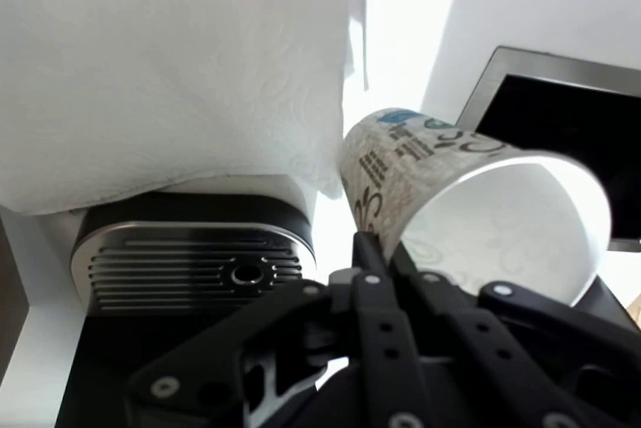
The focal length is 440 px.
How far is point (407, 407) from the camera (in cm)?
7.2
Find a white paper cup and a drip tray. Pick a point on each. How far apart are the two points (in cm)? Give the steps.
White paper cup: pixel (494, 208), depth ~ 20.5 cm
Drip tray: pixel (183, 253), depth ~ 34.2 cm
Gap across the image ~ 18.5 cm
Depth gap = 34.2 - 20.5 = 13.7 cm
Distance = sqrt(gap across the image**2 + depth gap**2) = sqrt(18.5**2 + 13.7**2) = 23.0 cm
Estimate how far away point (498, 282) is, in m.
0.12
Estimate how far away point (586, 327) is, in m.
0.10
